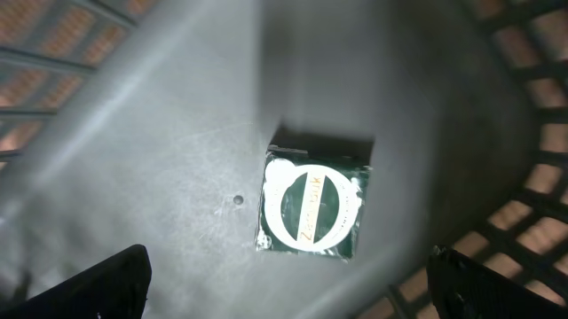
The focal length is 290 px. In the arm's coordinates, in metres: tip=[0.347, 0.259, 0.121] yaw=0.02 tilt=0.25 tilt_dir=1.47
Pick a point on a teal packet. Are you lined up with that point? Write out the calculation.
Teal packet: pixel (314, 186)
Where the gripper would land: (280, 190)
Offset right in the image ~ 0.020 m
Offset up in the image ~ 0.003 m
Image right, in the arm's axes = (cos(yaw), sin(yaw)) = (cos(0.02), sin(0.02)) = (1.000, 0.020)
Image up, in the arm's axes = (-sin(yaw), cos(yaw)) = (-0.020, 1.000)
Move = offset right * image right + offset up * image up = 0.020 * (1.000, 0.020) + 0.003 * (-0.020, 1.000) = (0.020, 0.003) m
Goal = tip + move = (0.347, 0.259) + (0.020, 0.003) = (0.367, 0.262) m
Distance to move = sqrt(0.020**2 + 0.003**2) = 0.02022 m
Lined up (within 0.02 m)? 0.02022 >= 0.02, so no
